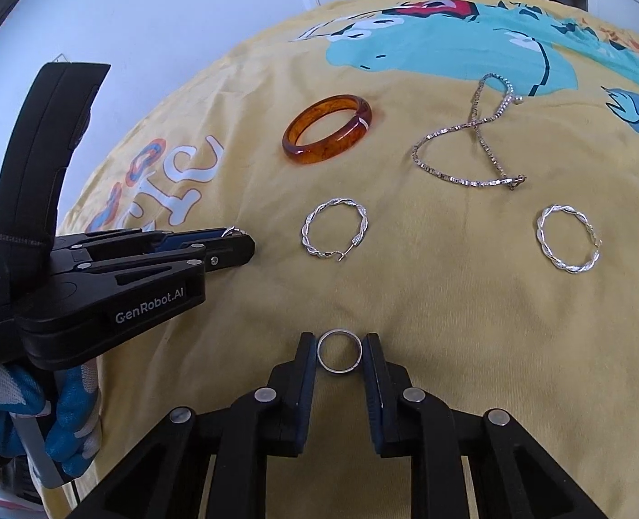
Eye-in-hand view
How far is the spot at (304, 491) from me, looking through this camera?
(a) 8.8 cm
(b) 17.3 cm
Answer: (a) 8.8 cm
Is the spot at (456, 273) set back farther from the camera than the spot at (363, 222)?
(a) No
(b) Yes
Answer: (a) No
What is the distance between the spot at (384, 227) and the spot at (201, 295), measured point to point?
(a) 9.3 cm
(b) 15.5 cm
Answer: (a) 9.3 cm
Between the spot at (180, 351) and the soft yellow printed bedspread seen at (424, 301), which is further from where the shot was taken?
(a) the soft yellow printed bedspread seen at (424, 301)
(b) the spot at (180, 351)
Answer: (b) the spot at (180, 351)
